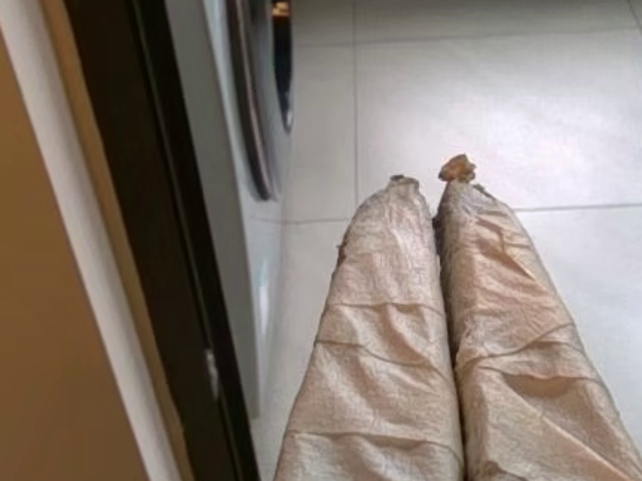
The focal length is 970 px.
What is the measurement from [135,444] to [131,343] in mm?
72

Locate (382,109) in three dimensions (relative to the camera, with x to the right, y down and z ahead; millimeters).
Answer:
(126, -264, 1960)

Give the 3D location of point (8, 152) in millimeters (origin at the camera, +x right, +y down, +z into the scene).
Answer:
(-165, -47, 517)

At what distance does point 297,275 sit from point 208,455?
28.54 inches

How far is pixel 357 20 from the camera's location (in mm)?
2243

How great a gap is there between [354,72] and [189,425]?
4.523 feet

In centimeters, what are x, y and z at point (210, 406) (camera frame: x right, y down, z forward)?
(-9.0, 13.6, 78.8)

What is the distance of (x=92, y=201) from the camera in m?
0.63

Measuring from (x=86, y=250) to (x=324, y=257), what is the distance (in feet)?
3.34

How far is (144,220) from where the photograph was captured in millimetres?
659

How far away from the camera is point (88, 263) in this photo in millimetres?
591

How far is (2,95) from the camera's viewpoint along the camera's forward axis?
0.49 m

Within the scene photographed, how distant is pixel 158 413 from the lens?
0.77m

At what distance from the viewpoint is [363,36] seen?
7.173 ft

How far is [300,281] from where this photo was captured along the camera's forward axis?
5.024 feet

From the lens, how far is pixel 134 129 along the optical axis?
0.61 meters
